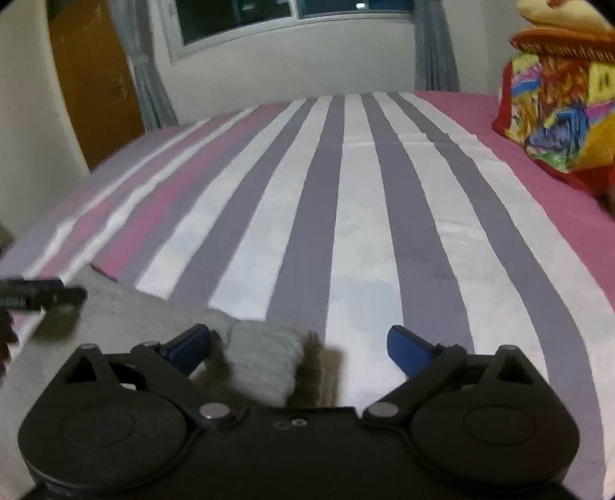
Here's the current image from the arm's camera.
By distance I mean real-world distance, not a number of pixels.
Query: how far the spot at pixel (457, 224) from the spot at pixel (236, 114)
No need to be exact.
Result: 93 cm.
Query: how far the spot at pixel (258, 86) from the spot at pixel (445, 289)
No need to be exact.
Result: 178 cm.
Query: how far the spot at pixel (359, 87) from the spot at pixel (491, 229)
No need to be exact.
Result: 164 cm.
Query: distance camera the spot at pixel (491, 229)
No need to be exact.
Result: 23 cm.
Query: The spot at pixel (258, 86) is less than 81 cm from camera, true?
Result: Nope.
